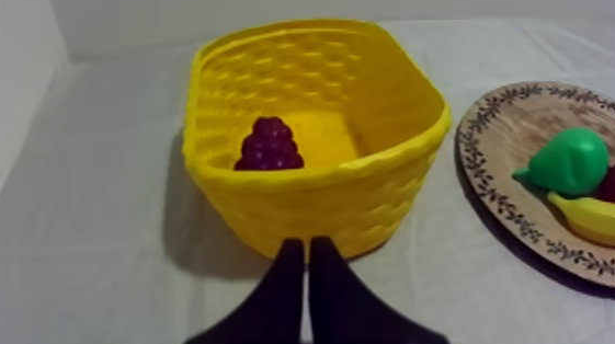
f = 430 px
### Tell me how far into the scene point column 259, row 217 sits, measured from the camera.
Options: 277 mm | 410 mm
277 mm

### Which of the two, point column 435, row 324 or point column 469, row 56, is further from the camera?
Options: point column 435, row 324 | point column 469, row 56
point column 469, row 56

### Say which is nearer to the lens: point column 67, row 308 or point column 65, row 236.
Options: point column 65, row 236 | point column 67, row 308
point column 67, row 308

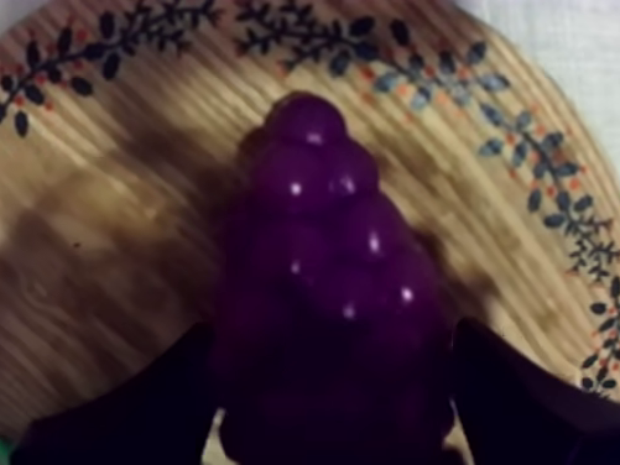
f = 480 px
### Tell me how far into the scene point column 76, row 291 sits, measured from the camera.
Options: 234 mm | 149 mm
149 mm

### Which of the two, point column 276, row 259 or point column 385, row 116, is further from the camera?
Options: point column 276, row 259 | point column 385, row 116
point column 385, row 116

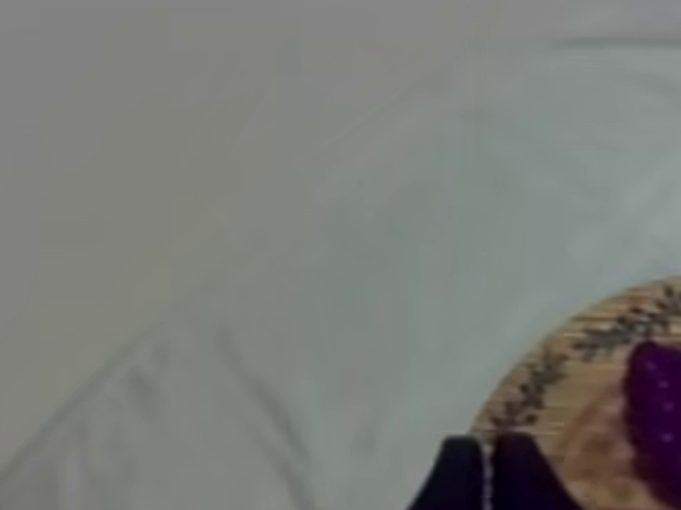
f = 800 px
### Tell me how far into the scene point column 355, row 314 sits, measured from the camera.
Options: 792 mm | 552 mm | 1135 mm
552 mm

